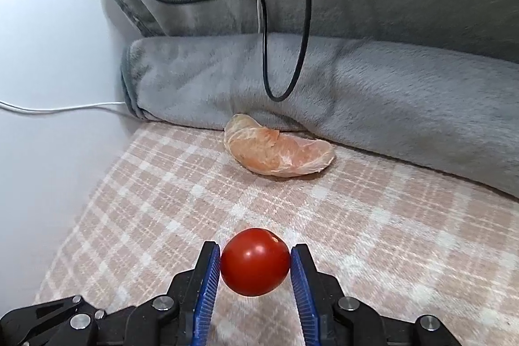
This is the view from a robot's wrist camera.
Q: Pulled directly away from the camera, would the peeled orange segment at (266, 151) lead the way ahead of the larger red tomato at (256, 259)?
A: Yes.
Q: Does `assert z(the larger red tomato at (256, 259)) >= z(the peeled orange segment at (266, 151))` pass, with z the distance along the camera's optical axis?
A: No.
